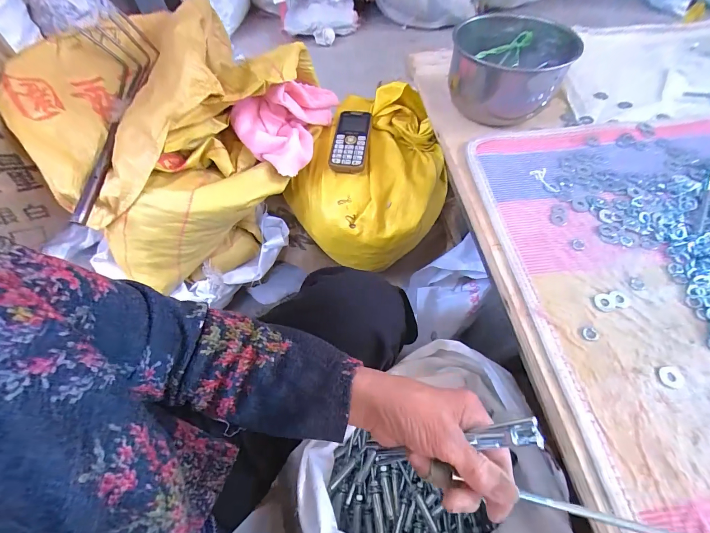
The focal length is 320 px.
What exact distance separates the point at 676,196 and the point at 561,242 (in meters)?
0.177

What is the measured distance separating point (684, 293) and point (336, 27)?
2.216 metres

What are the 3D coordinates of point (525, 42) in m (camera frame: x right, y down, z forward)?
(0.276, -0.363, 0.520)

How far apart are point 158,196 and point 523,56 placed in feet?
2.022

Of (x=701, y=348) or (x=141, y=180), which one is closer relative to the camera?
(x=701, y=348)

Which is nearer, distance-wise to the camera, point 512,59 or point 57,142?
point 57,142

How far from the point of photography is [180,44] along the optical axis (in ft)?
1.350

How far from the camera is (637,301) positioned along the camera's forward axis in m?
0.326

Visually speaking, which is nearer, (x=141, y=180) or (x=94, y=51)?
(x=141, y=180)

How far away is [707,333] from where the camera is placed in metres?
0.308

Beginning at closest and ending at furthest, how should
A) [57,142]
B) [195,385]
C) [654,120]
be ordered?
[195,385] < [57,142] < [654,120]

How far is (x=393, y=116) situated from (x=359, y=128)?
0.070 m

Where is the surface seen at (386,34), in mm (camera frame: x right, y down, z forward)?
(200, -1456, 2014)

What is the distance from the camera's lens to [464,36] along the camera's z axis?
0.519 metres

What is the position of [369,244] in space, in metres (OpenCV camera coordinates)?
(0.023, -0.036, 0.517)

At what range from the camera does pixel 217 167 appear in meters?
0.492

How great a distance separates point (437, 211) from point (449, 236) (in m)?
0.071

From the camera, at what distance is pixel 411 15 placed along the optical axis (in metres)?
1.876

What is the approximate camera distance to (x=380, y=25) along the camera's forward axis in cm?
191.6

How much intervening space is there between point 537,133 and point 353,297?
366 mm

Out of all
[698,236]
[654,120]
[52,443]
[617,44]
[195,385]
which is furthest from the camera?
[617,44]

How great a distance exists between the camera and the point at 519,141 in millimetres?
463

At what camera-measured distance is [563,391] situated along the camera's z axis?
282mm
